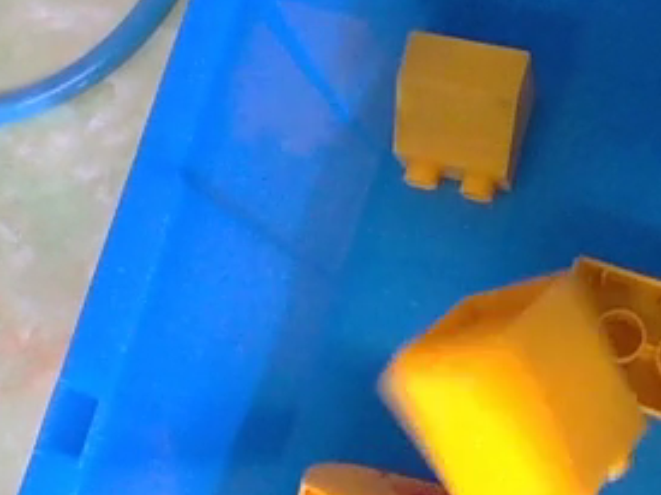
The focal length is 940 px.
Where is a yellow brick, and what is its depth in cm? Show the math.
Position in the image: (460, 92)
Endpoints: (449, 173), (473, 41)
Span in pixels = sqrt((473 - 449)^2 + (173 - 41)^2) = 134 px
True span: about 3.4 cm
Distance = focal length * true span / span in pixels = 940 * 3.4 / 134 = 23.9 cm
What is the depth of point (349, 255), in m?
0.268
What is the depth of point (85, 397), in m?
0.164
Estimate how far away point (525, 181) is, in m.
0.262
